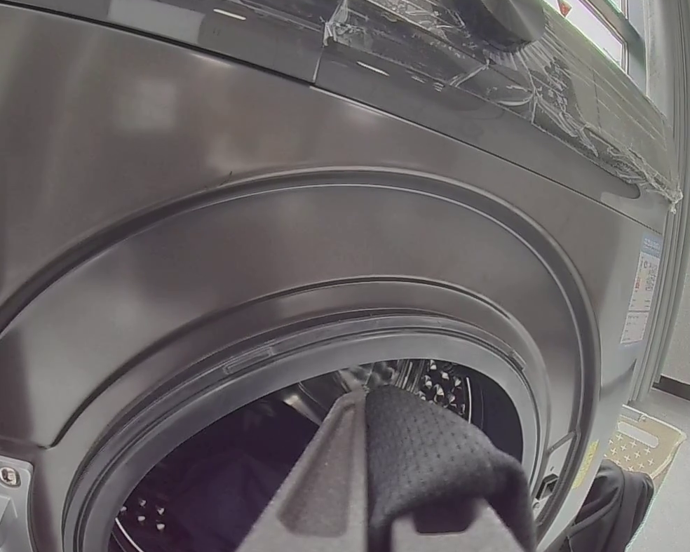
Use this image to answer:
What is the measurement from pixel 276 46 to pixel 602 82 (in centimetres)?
23.5

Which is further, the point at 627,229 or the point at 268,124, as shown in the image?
the point at 627,229

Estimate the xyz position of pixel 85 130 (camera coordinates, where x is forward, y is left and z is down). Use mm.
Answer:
(102, 89, -45)

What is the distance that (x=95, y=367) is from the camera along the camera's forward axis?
0.13 metres

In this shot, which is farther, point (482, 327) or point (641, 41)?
point (641, 41)

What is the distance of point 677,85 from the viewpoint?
4.284ft

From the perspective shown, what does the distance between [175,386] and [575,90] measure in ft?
0.88

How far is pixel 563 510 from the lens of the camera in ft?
1.02

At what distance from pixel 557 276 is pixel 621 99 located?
153mm

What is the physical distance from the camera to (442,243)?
0.18 meters

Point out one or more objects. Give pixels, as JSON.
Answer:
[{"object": "fabric", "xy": [434, 458]}]

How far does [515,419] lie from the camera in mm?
240

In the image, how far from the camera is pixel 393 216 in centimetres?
16.6

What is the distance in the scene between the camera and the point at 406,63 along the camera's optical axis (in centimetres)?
13.6

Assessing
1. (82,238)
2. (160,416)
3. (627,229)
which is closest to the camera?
(82,238)

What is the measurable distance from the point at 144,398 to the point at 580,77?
29.7 cm

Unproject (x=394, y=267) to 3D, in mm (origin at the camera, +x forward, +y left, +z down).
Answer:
(175, -24, -4)

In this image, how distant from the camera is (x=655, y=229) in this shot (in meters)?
0.27
